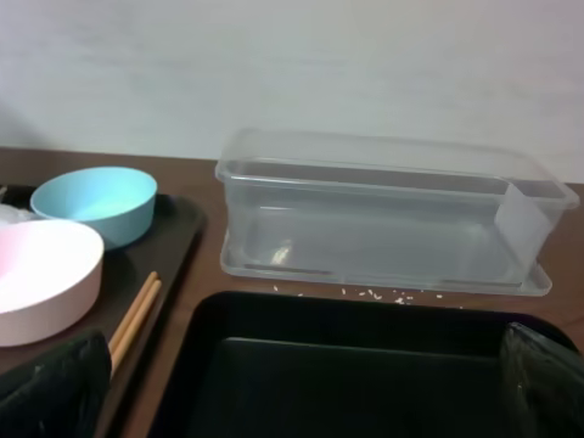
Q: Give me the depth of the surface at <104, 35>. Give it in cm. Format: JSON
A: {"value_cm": 53.5}
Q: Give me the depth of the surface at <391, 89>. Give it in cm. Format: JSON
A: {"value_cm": 55.8}
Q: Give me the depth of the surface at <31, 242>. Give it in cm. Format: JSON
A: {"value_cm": 34.8}
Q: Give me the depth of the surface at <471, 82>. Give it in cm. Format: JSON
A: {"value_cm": 54.9}
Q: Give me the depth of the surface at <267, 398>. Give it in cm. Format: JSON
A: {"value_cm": 26.9}
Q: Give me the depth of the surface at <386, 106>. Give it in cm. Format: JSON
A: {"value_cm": 57.1}
